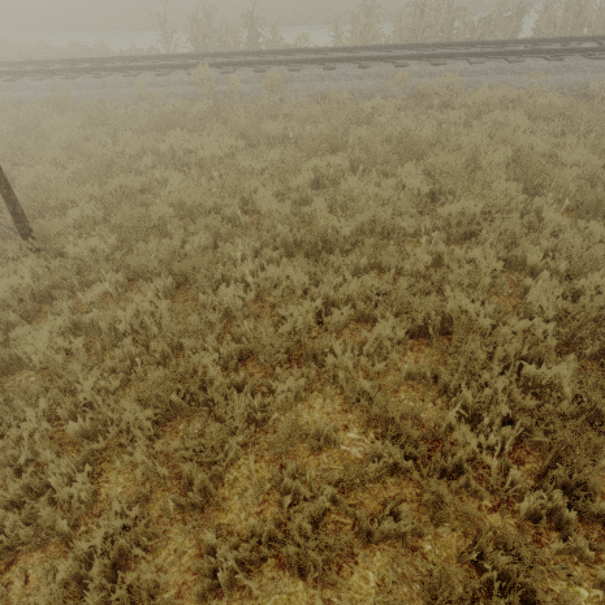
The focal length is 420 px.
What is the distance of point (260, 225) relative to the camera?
7.05 m

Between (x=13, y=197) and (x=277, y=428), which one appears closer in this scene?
(x=277, y=428)

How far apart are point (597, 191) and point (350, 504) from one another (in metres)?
5.67

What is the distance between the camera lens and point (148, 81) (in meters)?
12.7

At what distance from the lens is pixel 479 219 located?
6.28 meters

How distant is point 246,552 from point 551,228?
5.81m

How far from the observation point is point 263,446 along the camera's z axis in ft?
11.3

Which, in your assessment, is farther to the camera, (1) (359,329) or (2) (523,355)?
(1) (359,329)

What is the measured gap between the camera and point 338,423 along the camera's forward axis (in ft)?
12.7

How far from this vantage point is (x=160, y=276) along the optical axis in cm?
574

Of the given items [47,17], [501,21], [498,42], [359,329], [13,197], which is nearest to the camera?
[359,329]

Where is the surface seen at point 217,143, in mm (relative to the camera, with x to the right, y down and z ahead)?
(-1764, -3205, 8854)

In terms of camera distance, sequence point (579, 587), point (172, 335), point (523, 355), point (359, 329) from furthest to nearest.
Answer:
point (359, 329)
point (172, 335)
point (523, 355)
point (579, 587)

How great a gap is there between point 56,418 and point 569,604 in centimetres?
427

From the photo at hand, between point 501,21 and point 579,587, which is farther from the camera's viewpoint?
point 501,21

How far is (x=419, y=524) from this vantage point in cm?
292

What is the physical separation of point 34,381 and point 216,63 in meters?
11.8

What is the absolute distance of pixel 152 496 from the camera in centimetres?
336

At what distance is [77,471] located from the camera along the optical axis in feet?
11.0

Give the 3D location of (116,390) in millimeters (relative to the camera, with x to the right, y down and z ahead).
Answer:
(-1861, 894, 3993)

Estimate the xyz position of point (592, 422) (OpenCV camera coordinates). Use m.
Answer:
(2.65, 1.12, 3.86)

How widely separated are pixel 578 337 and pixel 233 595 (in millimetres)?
4236

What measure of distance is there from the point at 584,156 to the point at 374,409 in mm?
6856
